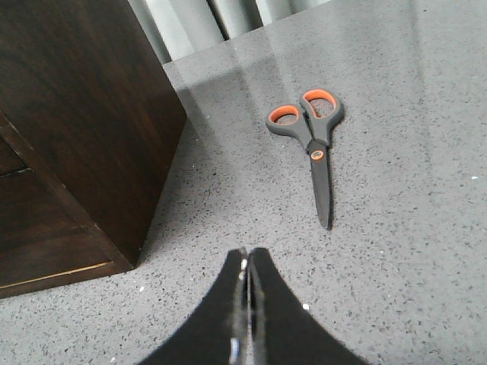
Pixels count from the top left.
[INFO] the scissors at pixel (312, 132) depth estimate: 36.6 centimeters
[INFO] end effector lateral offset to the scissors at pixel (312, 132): 6.8 centimeters to the right
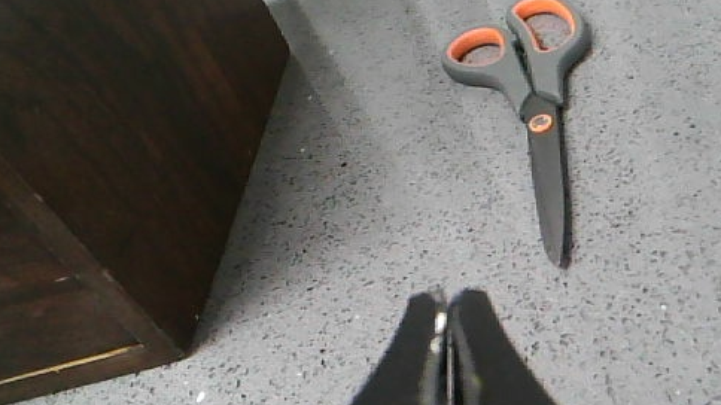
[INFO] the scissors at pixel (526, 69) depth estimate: 38.2 centimeters
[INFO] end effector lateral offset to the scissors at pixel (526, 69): 4.6 centimeters to the right
